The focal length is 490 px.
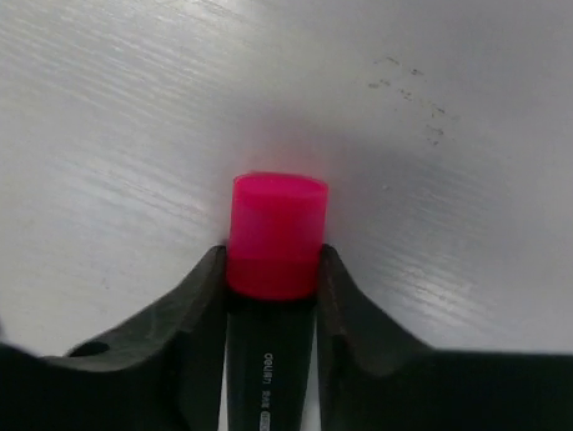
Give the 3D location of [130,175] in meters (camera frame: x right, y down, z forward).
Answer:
(-0.044, -0.011, 0.140)

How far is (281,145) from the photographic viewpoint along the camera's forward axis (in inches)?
5.31

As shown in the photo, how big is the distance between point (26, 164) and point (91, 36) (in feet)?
0.139

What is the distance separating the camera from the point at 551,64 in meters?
0.124

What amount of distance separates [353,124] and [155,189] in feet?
0.195

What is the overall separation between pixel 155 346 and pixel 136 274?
3.27 inches

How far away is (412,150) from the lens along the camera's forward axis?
0.443 feet

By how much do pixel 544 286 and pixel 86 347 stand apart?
0.136 meters

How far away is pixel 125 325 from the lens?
3.49 inches

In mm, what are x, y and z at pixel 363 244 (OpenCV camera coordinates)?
(23, 9, 148)

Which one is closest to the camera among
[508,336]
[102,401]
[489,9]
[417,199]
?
[102,401]

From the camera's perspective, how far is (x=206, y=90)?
129 mm

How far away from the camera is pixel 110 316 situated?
16.2 cm

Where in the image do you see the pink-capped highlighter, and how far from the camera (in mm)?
(276,236), 129 mm

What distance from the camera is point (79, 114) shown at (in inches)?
5.21

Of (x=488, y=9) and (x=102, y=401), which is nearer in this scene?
(x=102, y=401)

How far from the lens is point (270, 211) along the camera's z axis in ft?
0.414
